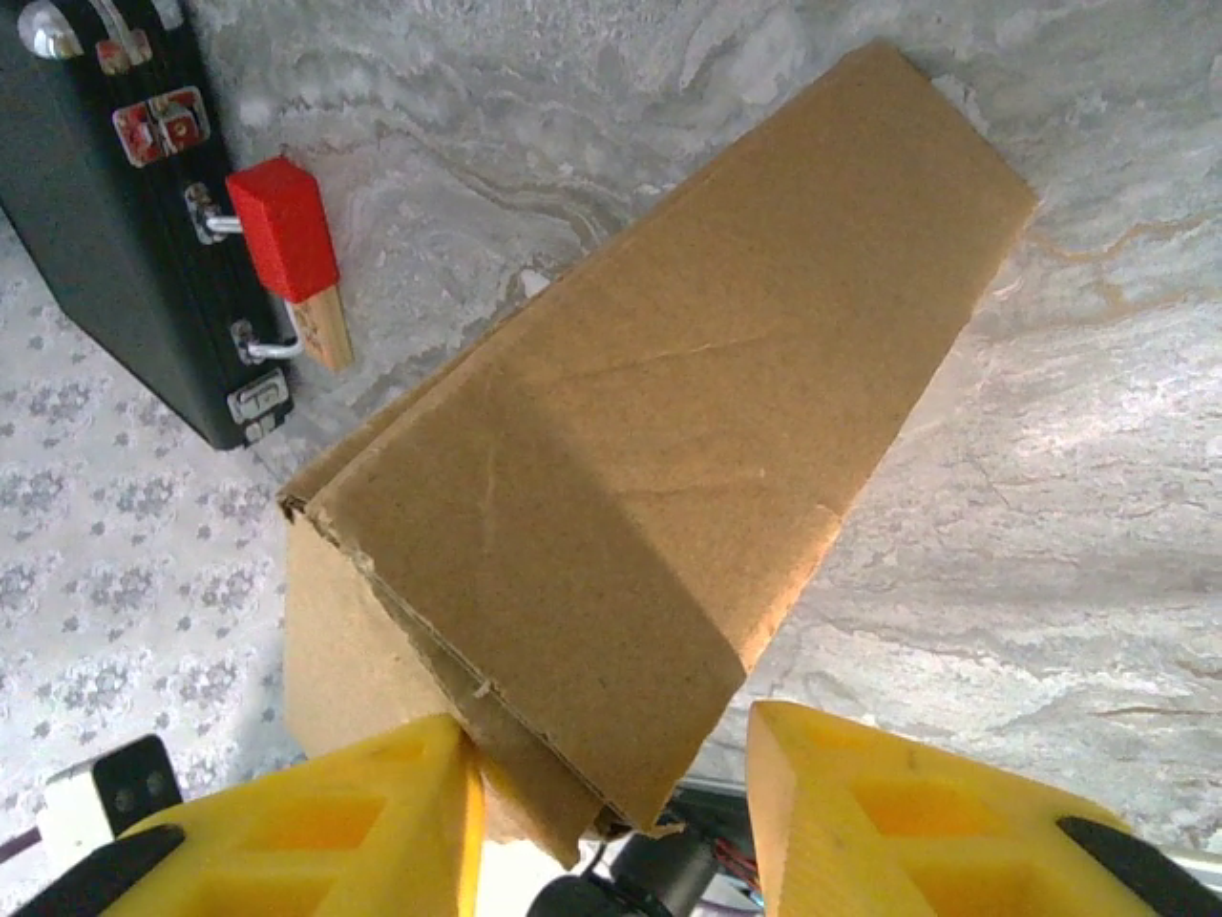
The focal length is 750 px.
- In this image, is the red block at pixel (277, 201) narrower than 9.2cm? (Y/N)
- Y
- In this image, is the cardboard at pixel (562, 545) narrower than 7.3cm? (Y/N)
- Y
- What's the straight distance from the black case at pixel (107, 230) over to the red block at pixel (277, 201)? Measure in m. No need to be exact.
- 0.11m
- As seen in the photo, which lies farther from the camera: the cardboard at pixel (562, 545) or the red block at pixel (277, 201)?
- the red block
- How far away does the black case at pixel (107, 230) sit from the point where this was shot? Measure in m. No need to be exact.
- 0.38m
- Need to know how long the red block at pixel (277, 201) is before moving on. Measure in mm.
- 65mm
